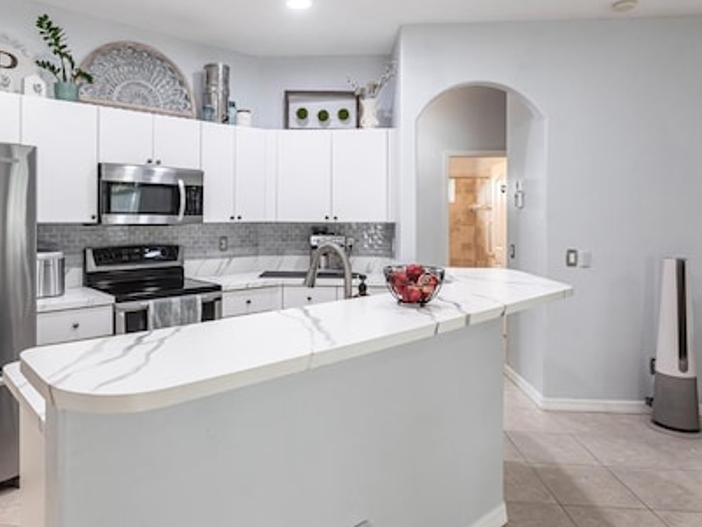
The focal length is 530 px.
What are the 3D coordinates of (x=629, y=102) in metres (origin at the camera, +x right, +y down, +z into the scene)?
(1.96, -1.16, 3.96)

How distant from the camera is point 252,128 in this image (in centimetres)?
416

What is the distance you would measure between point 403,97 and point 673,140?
1.91 m

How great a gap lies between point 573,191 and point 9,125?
376 cm

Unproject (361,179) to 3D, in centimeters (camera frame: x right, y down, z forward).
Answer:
(7, -68, 421)

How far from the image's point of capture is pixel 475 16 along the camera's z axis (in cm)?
373

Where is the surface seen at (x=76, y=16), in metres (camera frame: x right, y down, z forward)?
(-1.93, -1.73, 3.40)

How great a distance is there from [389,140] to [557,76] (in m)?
1.27

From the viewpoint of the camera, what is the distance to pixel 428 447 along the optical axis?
81.3 inches

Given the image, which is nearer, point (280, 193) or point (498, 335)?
point (498, 335)

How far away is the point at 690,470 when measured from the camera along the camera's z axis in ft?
10.7

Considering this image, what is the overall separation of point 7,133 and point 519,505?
3349mm

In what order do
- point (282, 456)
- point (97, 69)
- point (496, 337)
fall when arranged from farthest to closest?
point (97, 69) > point (496, 337) > point (282, 456)

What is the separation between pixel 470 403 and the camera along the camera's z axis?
2.29 meters

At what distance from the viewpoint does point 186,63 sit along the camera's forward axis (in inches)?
159

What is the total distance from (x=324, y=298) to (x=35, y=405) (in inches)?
110

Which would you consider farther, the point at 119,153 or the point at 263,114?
the point at 263,114

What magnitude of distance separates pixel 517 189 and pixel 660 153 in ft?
3.35

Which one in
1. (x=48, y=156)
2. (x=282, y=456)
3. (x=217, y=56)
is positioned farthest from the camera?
(x=217, y=56)

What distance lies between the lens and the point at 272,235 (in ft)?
15.2

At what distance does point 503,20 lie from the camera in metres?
3.82

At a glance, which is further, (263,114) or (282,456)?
(263,114)

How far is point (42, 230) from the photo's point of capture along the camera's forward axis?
3.35 m
